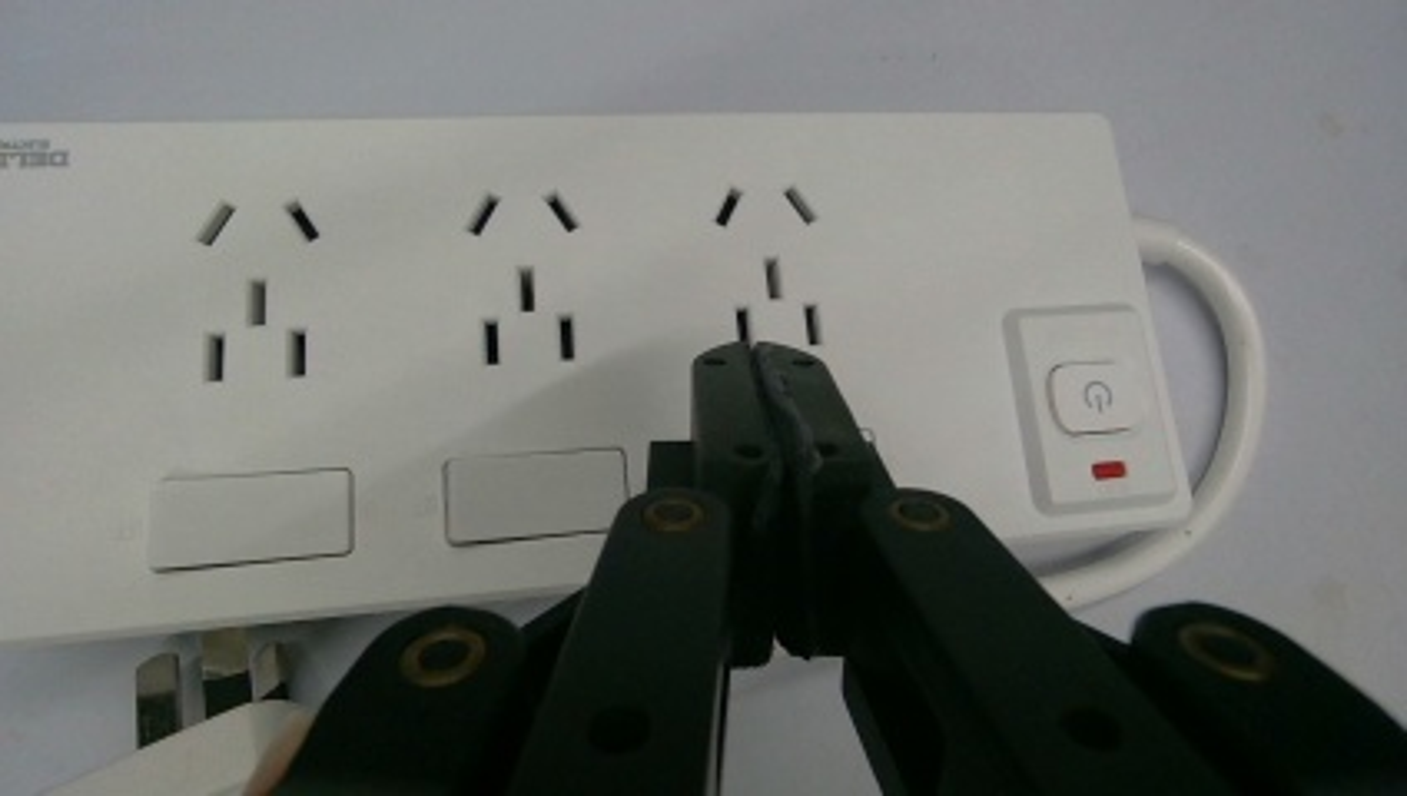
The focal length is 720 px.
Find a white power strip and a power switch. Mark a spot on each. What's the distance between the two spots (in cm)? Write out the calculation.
White power strip: pixel (360, 323), depth ≈ 11.9 cm
Power switch: pixel (1096, 402), depth ≈ 12.9 cm
Offset in the image plane ≈ 12.9 cm
Depth offset = 12.9 − 11.9 = 1.0 cm
Straight-line distance = √(offset in the image plane² + depth offset²) = √(12.9² + 1.0²) = 12.9 cm
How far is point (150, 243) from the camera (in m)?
0.12
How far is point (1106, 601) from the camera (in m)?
0.15
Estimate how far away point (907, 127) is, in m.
0.14
